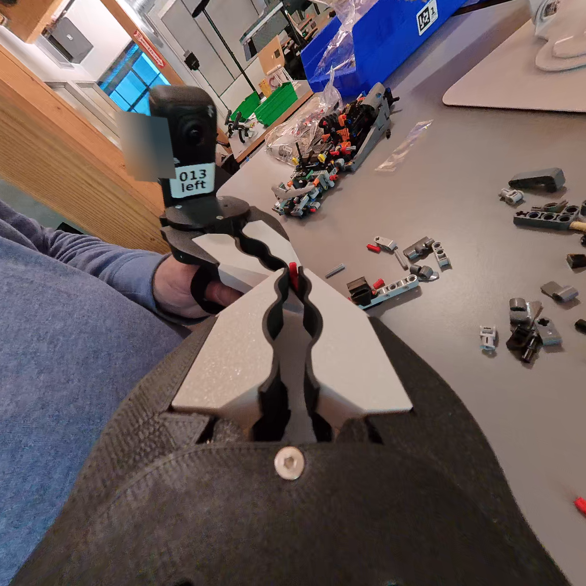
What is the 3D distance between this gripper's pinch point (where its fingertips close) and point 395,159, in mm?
256

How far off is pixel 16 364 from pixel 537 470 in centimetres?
29.7

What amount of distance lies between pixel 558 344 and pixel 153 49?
219.18 inches

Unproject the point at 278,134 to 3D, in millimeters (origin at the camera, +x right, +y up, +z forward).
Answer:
(-34, 380, 589)

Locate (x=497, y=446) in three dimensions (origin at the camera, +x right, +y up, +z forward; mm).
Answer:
(109, -82, 131)

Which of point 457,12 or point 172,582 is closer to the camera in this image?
point 172,582

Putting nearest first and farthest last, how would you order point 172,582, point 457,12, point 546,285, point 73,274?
point 172,582, point 546,285, point 73,274, point 457,12

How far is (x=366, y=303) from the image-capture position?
20.3cm

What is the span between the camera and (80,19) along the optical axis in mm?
3937

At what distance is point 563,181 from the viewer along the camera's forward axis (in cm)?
17.9

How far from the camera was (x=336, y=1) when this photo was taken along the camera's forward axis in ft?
1.356

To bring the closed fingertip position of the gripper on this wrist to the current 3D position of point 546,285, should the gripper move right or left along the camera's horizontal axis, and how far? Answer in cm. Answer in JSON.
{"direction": "right", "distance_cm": 15.7}

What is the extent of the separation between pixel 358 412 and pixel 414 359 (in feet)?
0.090

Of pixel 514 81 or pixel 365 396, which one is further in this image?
pixel 514 81

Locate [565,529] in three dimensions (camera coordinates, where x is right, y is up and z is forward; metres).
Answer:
(0.118, -0.102, 0.106)

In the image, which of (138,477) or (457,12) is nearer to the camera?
(138,477)

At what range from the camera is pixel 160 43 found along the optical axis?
4663 mm

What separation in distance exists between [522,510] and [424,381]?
113 millimetres

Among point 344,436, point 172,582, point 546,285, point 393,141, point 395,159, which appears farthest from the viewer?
point 393,141

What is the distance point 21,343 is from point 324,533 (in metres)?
0.224

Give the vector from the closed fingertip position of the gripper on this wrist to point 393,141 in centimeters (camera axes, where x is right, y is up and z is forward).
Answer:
(13.9, 19.5, 18.8)

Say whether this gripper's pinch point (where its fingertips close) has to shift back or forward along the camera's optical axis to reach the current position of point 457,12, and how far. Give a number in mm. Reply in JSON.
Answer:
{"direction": "forward", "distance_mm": 284}

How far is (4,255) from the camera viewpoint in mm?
208

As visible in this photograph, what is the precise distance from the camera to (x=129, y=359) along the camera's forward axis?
0.212 m

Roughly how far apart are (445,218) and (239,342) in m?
0.229

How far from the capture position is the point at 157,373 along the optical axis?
0.237 ft

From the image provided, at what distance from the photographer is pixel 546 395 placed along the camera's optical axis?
131mm
